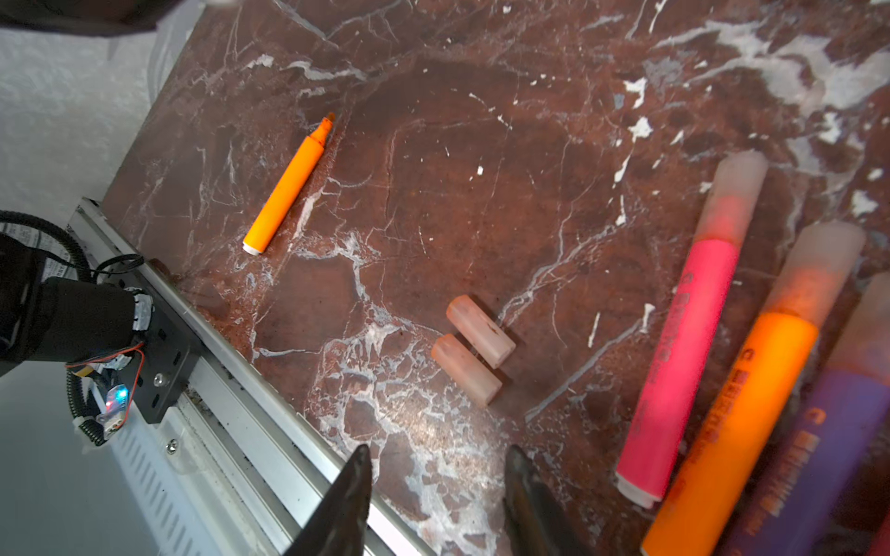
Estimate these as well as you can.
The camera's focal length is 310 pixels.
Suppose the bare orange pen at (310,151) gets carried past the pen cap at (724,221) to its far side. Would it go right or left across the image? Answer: right
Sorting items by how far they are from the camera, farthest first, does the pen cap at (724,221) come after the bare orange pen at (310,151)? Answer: yes
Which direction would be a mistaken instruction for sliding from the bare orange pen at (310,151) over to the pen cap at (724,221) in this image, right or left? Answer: left
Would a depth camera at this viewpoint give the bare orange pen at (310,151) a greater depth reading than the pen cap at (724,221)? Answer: yes
